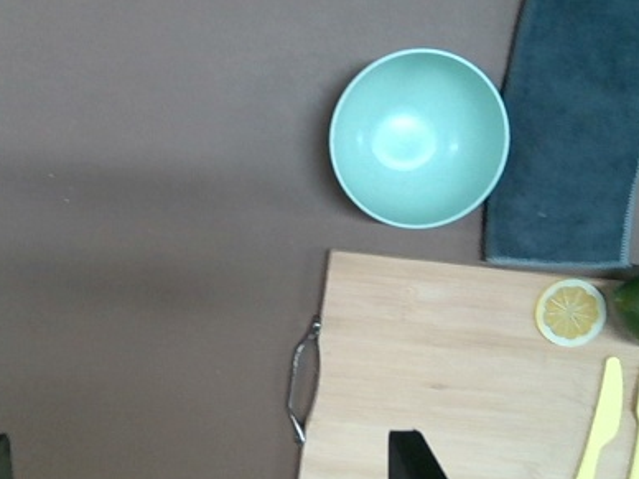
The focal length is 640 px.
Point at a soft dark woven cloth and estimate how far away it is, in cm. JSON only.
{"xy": [582, 83], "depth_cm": 51.0}
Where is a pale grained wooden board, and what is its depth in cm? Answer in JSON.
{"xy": [435, 351], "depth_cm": 53.7}
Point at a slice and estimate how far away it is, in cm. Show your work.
Position in the image: (572, 306)
Edge pixels: (546, 337), (595, 288)
Size in the image = √((595 - 546)² + (337 - 288)²) = 69 px
True size ≈ 5.7 cm
Depth = focal length · true size / size in the image = 640 · 5.7 / 69 = 52.9 cm
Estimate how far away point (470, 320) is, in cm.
53.3
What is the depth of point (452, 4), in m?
0.51
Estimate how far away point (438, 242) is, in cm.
53.5
